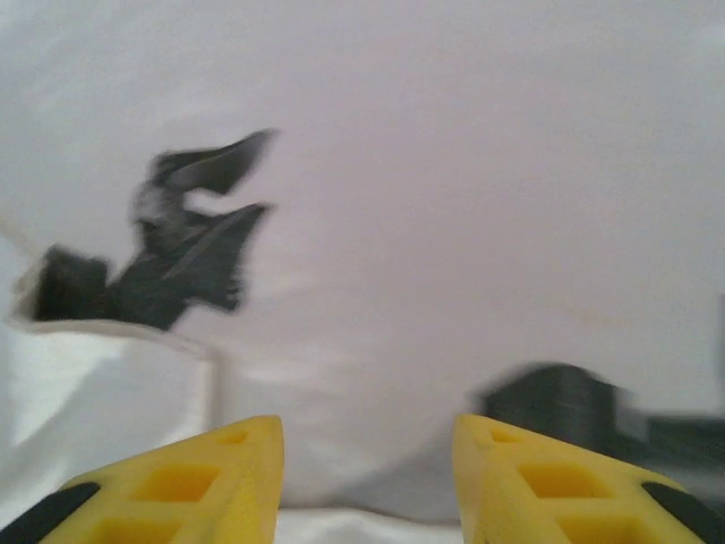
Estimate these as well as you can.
Please tell me the depth of the point at <33, 35> as seen from the camera.
about 0.214 meters
Measure how far the point at <384, 468> and the point at <689, 444> are from each other.
about 0.106 meters
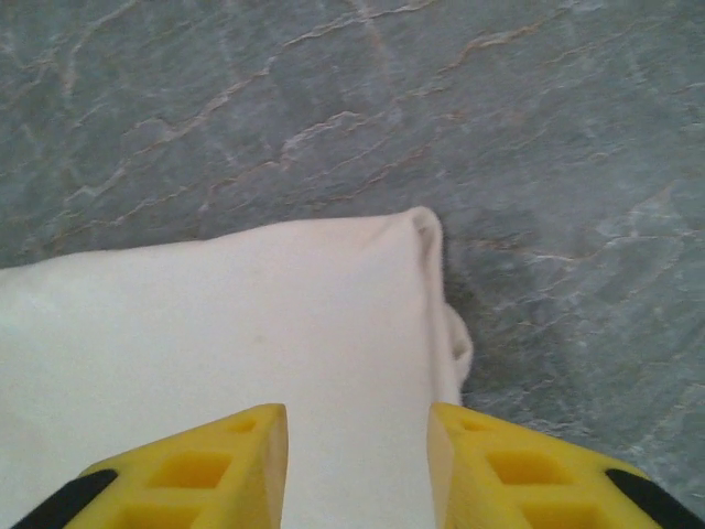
Please tell me the depth of the point at <320, 159> as seen from the camera.
about 0.187 meters
Measure how far the point at <295, 454> and the point at <498, 104> are from each other.
about 0.171 meters
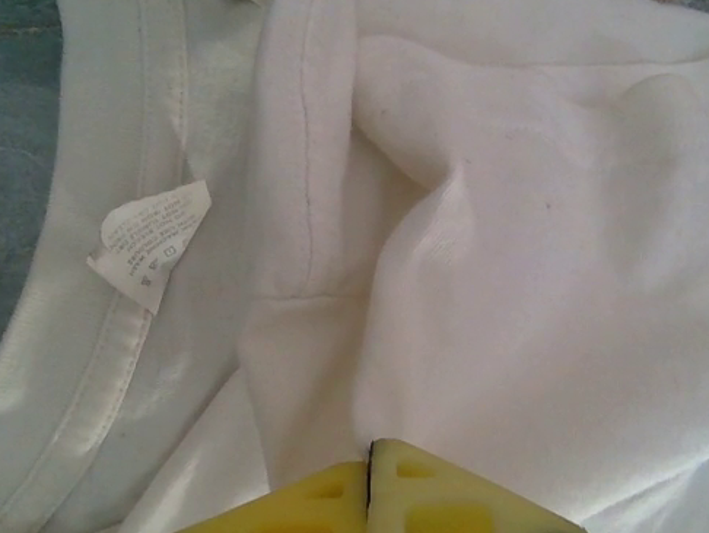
Please tell me the depth of the point at <375, 212> as seen from the camera.
about 0.145 meters
Measure how far the point at <642, 132> and the point at <209, 162> are from each other.
about 0.124 meters
